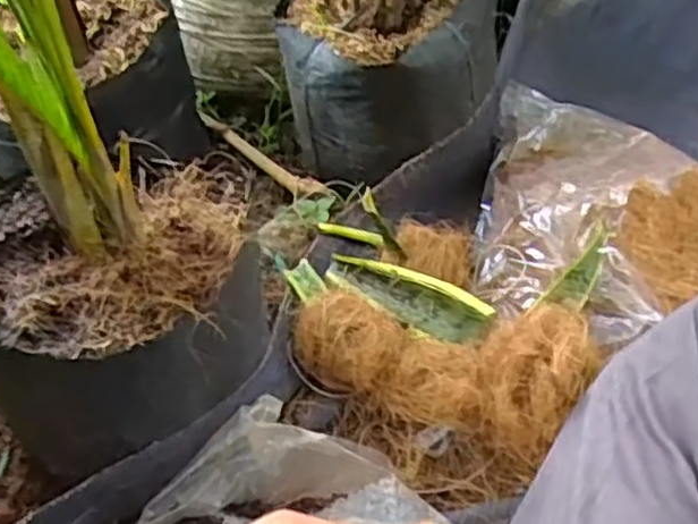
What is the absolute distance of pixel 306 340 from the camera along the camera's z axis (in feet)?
1.998

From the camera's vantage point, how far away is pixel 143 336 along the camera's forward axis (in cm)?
45.9

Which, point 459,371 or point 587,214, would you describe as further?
point 587,214

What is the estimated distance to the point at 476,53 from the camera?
0.704 metres

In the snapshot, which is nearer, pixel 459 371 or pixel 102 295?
pixel 102 295

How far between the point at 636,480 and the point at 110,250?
0.349 metres

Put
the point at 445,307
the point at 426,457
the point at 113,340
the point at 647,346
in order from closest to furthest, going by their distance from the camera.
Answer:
the point at 113,340 → the point at 647,346 → the point at 426,457 → the point at 445,307

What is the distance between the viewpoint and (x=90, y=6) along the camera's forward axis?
75.5 centimetres

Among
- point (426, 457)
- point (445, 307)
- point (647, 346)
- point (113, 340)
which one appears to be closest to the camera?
point (113, 340)

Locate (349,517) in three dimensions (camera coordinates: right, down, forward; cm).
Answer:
(0.0, 17.2, 54.1)

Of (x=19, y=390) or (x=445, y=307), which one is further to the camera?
(x=445, y=307)

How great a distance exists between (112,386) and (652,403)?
1.062 ft

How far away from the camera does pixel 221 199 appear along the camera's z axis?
529 mm

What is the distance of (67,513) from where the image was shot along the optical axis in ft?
1.716

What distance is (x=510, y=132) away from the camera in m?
0.796

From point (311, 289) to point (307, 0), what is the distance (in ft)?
0.887

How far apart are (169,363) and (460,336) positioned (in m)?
0.270

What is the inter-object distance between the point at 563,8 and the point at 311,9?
0.279 meters

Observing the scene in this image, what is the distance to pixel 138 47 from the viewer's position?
682mm

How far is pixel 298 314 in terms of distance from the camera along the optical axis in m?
0.622

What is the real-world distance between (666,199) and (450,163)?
7.44 inches

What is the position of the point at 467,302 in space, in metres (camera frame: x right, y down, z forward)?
(0.094, 0.032, 0.640)

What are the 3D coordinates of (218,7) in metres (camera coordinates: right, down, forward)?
(-0.133, -0.259, 0.810)
